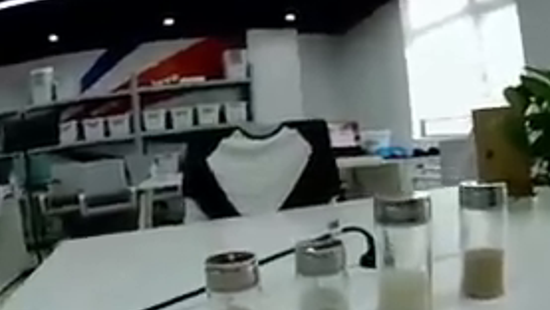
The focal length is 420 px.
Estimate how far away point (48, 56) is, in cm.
444.8
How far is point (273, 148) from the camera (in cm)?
125.7
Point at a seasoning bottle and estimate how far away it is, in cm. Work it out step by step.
Location: (404, 217)
Edges: (379, 261), (429, 259)
Size in pixels = √((429 - 379)² + (261 - 259)²) = 50 px
Actual size ≈ 4.7 cm
Depth = focal length · actual size / size in pixels = 420 · 4.7 / 50 = 39.5 cm
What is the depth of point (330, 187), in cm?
120.1
